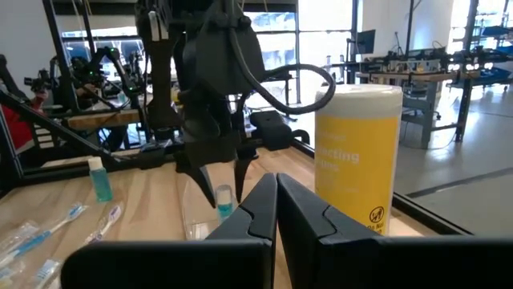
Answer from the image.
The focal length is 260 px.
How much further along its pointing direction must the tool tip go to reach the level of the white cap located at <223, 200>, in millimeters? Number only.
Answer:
204
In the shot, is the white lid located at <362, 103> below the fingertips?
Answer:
no
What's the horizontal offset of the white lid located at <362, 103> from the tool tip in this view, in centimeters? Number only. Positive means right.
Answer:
+10.8
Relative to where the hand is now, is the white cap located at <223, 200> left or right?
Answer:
left
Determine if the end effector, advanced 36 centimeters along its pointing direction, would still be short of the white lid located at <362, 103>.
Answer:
no
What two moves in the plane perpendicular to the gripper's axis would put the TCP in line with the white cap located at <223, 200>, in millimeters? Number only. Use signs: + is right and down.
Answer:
[-53, +139]
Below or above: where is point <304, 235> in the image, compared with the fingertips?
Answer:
below
